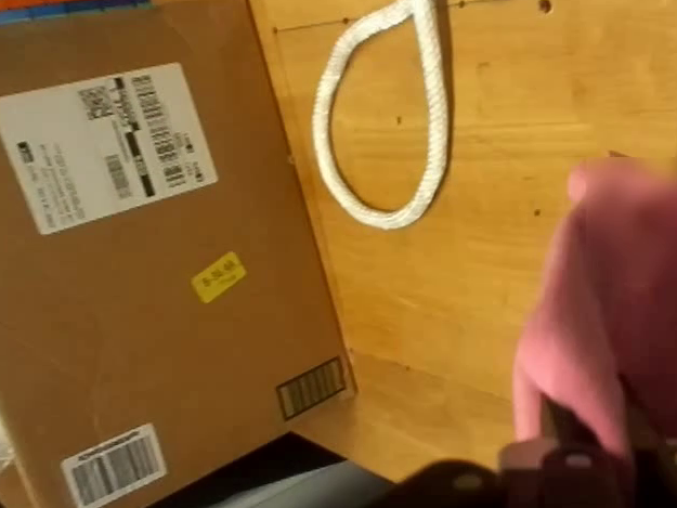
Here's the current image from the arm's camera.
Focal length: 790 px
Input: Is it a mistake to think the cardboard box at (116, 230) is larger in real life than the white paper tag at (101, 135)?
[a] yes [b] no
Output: b
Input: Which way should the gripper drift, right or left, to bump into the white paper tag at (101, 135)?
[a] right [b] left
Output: b
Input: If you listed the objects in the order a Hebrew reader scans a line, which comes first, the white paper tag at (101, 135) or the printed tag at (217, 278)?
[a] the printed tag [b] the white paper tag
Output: a
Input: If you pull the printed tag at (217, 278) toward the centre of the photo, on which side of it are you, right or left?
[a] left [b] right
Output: b
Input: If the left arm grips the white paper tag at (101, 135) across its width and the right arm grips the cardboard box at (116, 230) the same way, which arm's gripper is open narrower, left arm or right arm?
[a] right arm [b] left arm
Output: b
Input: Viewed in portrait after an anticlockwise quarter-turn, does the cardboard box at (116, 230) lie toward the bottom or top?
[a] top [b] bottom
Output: b
